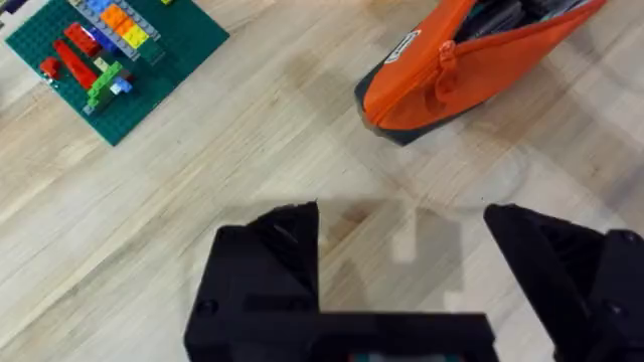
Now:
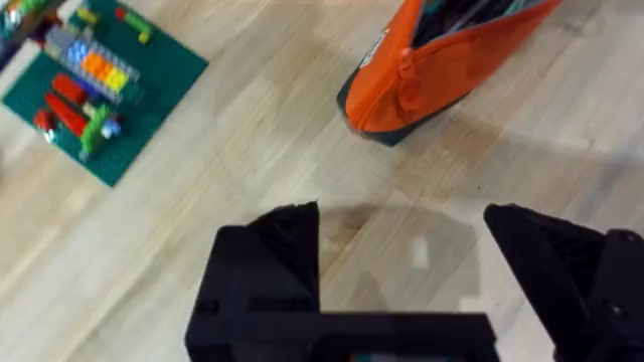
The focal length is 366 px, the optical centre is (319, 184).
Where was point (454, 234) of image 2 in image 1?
[452, 241]
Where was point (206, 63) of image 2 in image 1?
[227, 35]
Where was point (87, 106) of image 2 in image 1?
[98, 59]
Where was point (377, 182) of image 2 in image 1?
[384, 179]
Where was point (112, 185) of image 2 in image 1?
[113, 143]
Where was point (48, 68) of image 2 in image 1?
[64, 14]
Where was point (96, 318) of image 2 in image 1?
[78, 276]
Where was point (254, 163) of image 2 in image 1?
[262, 142]
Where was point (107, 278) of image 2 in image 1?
[96, 237]
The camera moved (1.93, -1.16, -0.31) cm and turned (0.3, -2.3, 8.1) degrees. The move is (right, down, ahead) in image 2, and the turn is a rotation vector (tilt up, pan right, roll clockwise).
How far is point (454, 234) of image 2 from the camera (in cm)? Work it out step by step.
Same point in image 1: (452, 241)
Lens distortion: small
With the camera's turn undone = (452, 241) rotated by (-0.3, 2.3, -8.1) degrees = (476, 223)
Parallax in x = 476 - 454 = 22 px
Pixels from centre = 476 - 319 = 157 px
Depth = (focal length * move right - pixels from centre * move ahead) / parallax = (366 * 1.93 - 157 * (-0.31)) / 22 = (706.38 - (-48.67)) / 22 = 755.05 / 22 = 34.3 cm
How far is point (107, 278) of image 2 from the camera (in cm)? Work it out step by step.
Same point in image 1: (96, 237)
Lens distortion: small
With the camera's turn undone = (96, 237) rotated by (-0.3, 2.3, -8.1) degrees = (125, 267)
Parallax in x = 125 - 107 = 18 px
Pixels from centre = 125 - 319 = -194 px
Depth = (focal length * move right - pixels from centre * move ahead) / parallax = (366 * 1.93 - (-194) * (-0.31)) / 18 = (706.38 - 60.14) / 18 = 646.24 / 18 = 35.9 cm
